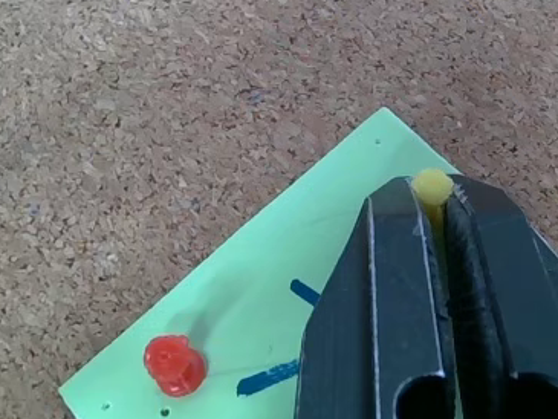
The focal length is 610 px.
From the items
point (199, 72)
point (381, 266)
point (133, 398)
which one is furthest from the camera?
point (199, 72)

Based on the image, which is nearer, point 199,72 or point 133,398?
point 133,398

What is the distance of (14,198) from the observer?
0.373 feet

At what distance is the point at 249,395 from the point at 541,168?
6.4cm

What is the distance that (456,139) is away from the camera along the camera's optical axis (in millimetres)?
108

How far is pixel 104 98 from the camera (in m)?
0.119

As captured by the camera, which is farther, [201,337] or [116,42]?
[116,42]

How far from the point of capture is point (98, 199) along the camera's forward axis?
0.367 ft

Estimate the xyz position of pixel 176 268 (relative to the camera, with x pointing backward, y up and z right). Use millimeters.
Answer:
(-106, -10, -17)

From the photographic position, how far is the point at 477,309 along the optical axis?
66 millimetres

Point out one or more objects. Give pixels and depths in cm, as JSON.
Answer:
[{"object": "light green square paper note", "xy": [263, 387], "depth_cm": 9.6}, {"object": "red pushpin", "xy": [175, 364], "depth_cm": 9.1}, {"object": "small yellow plastic pushpin", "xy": [431, 187], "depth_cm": 8.9}]

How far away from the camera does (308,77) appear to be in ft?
0.381

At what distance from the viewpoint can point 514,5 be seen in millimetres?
117

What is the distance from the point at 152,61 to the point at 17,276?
46 millimetres

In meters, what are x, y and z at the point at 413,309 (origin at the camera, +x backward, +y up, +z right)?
(-0.064, -0.011, 0.014)

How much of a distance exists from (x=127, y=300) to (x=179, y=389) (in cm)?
1.8

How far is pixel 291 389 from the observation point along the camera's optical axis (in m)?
0.096
